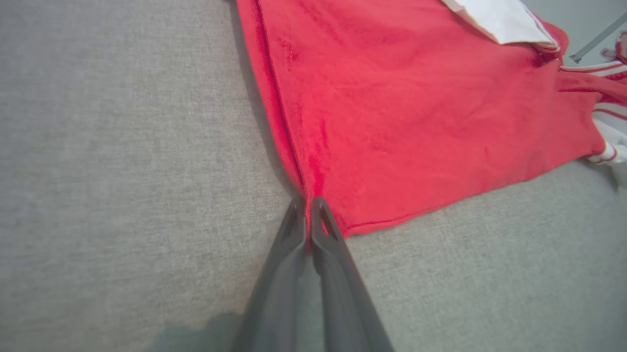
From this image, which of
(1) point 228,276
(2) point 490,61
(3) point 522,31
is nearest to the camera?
(1) point 228,276

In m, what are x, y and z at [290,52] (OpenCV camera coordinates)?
(-0.013, -0.074, 0.131)

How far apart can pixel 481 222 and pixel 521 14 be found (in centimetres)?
23.8

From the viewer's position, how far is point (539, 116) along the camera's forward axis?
0.557 feet

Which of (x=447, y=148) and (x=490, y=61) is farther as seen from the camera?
(x=490, y=61)

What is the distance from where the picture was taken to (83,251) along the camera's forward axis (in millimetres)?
74

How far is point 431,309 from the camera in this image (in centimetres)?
10.7

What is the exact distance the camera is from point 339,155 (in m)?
0.118

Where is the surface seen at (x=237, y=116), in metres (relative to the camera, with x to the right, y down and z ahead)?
(-0.035, -0.033, 0.112)

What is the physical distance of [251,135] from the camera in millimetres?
110

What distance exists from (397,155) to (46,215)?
0.476 ft

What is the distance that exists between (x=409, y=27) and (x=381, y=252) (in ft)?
0.525

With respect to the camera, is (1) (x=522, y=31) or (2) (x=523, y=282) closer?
(2) (x=523, y=282)

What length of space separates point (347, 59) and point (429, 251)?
0.391 ft

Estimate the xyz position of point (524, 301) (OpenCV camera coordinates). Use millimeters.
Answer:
(117, 63, 128)

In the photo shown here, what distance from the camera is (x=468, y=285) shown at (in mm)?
118

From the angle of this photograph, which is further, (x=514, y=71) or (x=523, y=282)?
(x=514, y=71)

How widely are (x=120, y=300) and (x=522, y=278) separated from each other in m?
0.190

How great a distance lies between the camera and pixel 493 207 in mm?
144

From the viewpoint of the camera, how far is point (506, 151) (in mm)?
152

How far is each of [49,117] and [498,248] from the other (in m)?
0.220

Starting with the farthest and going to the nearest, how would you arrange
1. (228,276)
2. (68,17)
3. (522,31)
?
(522,31) > (68,17) > (228,276)

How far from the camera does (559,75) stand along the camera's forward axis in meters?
0.215
